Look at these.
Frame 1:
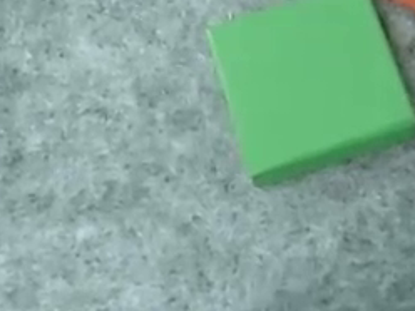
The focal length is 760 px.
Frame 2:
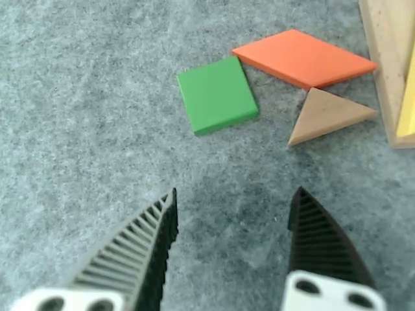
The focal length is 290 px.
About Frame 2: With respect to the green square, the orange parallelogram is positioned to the right in the frame.
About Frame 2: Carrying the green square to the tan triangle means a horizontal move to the right in the frame.
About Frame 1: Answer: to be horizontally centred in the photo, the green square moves left.
